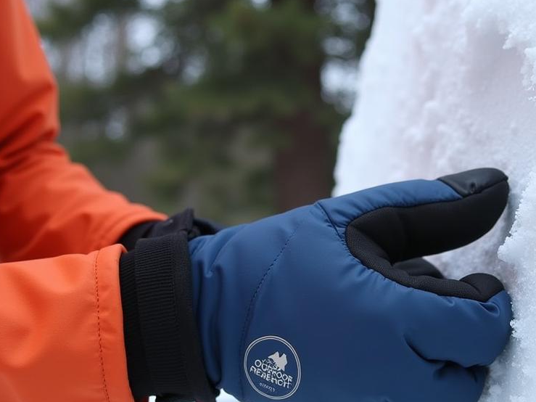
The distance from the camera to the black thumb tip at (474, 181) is 59 centimetres.
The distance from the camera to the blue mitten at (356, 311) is 54 centimetres.
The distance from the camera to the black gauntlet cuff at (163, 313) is 57 centimetres.
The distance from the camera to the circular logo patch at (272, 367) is 56 centimetres.
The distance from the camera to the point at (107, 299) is 57 centimetres.
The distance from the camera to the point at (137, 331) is 57 centimetres.
